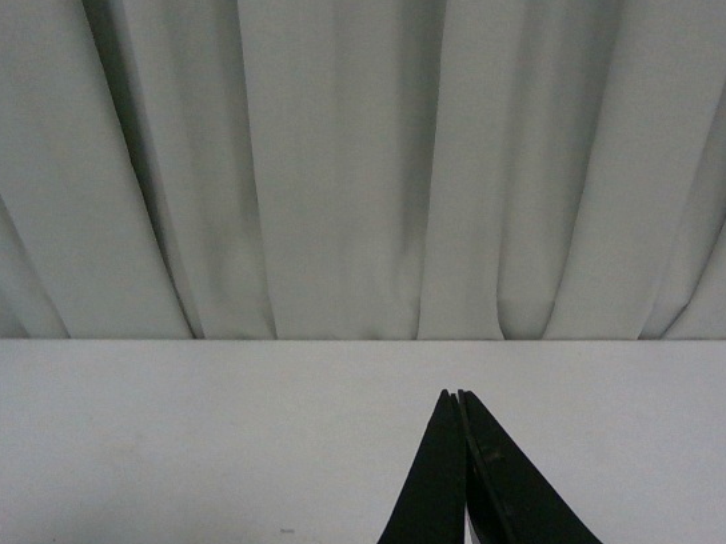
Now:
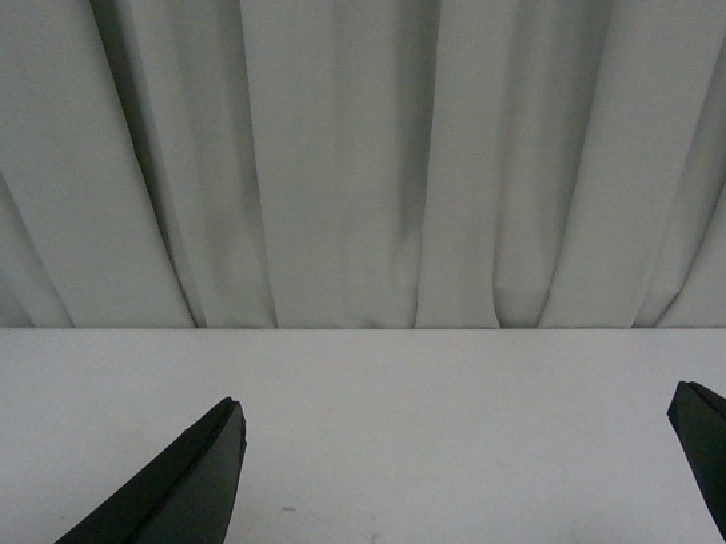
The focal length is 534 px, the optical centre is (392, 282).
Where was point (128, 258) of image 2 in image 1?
[124, 268]
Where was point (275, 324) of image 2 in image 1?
[274, 335]
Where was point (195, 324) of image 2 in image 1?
[193, 335]
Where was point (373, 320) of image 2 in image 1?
[374, 331]
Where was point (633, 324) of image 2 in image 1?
[639, 336]
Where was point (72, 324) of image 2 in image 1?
[68, 335]
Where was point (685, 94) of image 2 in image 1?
[696, 103]
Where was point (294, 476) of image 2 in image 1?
[293, 496]
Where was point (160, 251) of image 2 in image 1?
[157, 261]
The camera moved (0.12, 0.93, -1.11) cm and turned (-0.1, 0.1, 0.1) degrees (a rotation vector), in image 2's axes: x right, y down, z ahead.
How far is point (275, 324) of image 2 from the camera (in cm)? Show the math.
In image 1: (274, 335)
Lens distortion: small
Corrected for the turn = (274, 335) rotated by (0.1, -0.1, -0.1) degrees = (273, 334)
Parallax in y = 334 - 324 = 10 px
Pixels from centre = 334 - 282 = 52 px
Depth = (focal length · move down - pixels from centre · move ahead) / parallax = (534 · 0.93 - 52 · (-1.11)) / 10 = (496.62 - (-57.72)) / 10 = 554.34 / 10 = 55.4 cm
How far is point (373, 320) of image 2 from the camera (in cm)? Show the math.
In image 1: (374, 331)
Lens distortion: small
Corrected for the turn = (374, 331) rotated by (0.1, -0.1, -0.1) degrees = (373, 330)
Parallax in y = 330 - 320 = 10 px
Pixels from centre = 330 - 282 = 48 px
Depth = (focal length · move down - pixels from centre · move ahead) / parallax = (534 · 0.93 - 48 · (-1.11)) / 10 = (496.62 - (-53.28)) / 10 = 549.9 / 10 = 55.0 cm
